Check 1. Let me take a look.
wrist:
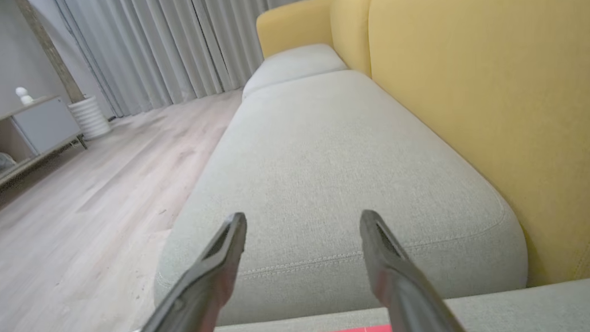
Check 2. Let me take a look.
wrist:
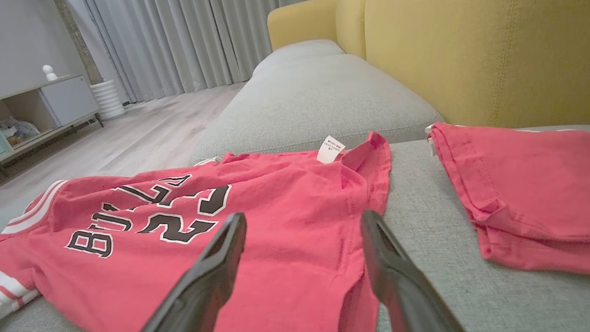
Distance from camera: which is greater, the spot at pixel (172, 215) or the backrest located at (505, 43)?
The backrest located at (505, 43).
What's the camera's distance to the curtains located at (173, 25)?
Roughly 3.420 m.
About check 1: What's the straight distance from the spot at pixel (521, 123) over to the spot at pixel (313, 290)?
Roughly 0.367 m.
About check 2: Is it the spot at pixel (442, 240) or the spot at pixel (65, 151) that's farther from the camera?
The spot at pixel (65, 151).
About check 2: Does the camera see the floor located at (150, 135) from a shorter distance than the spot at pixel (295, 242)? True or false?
False.
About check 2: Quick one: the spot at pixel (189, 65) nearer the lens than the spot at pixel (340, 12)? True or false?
False.
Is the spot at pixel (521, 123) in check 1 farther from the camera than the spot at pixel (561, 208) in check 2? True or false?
True.
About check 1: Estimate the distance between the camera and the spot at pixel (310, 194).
Roughly 0.457 m.
